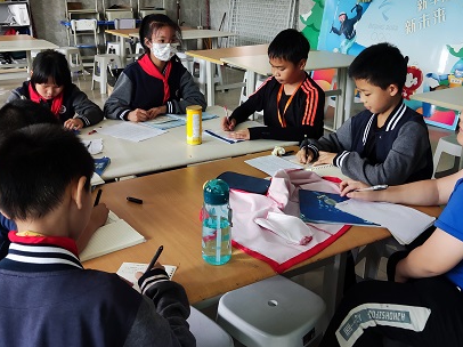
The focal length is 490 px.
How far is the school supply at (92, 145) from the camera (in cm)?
229.5
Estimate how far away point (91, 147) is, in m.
2.292
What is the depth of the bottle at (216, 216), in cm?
132.2
